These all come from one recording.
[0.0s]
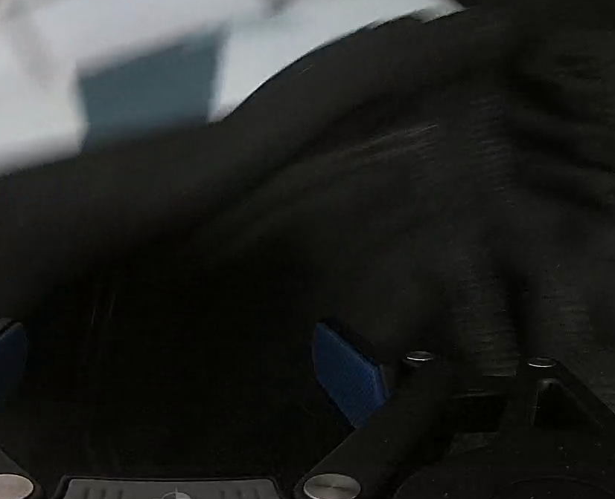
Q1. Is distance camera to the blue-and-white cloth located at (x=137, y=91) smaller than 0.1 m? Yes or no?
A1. No

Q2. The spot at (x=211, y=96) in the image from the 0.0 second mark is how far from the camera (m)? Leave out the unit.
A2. 0.292

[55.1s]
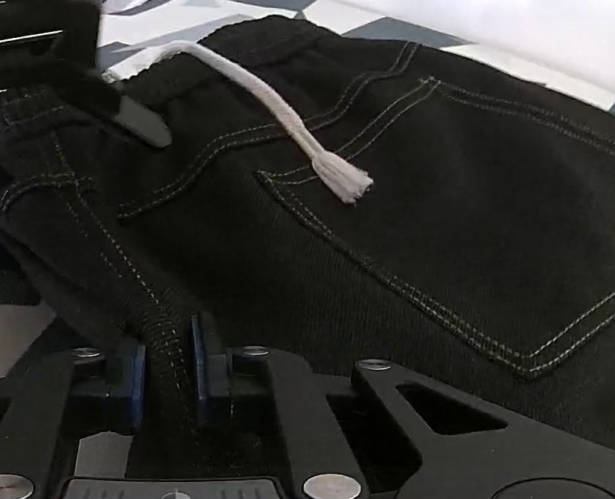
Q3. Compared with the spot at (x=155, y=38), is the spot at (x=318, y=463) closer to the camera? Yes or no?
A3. Yes

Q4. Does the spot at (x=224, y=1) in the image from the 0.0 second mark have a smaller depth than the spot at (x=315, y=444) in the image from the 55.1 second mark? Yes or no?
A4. No

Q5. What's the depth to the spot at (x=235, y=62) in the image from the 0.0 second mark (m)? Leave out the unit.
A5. 0.310

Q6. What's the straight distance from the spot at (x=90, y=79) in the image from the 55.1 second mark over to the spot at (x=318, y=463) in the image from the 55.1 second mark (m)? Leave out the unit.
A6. 0.191

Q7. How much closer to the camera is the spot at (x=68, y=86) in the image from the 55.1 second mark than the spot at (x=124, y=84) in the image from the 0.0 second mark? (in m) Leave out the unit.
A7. 0.098

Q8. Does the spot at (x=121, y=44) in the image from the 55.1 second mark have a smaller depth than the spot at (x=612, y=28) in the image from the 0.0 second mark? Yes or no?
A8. No

